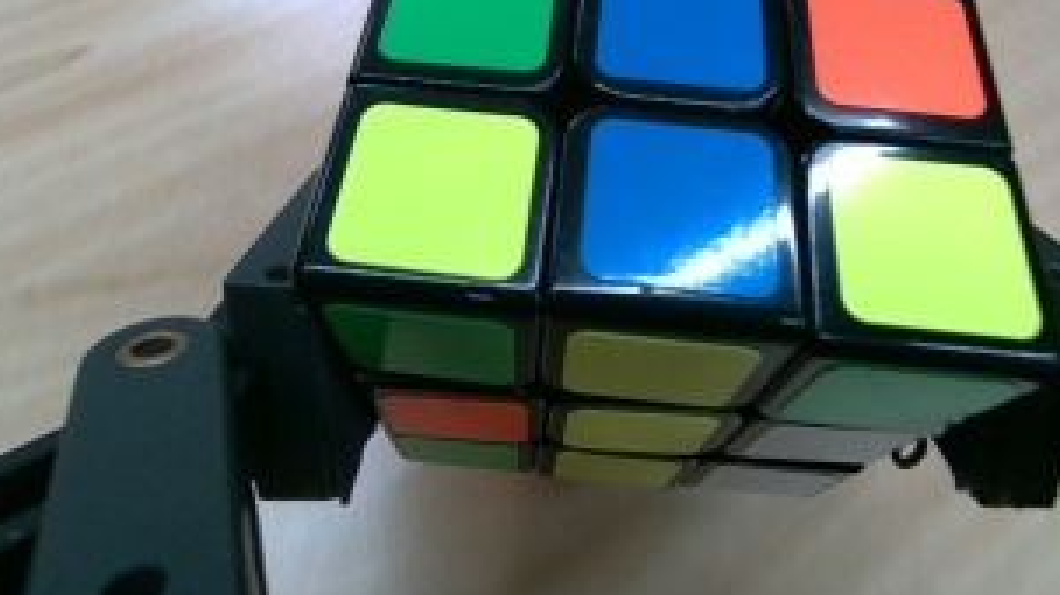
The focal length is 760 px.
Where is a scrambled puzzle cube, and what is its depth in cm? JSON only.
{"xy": [669, 267], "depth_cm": 6.2}
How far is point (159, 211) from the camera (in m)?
0.15
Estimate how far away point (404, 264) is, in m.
0.06
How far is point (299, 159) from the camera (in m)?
0.16
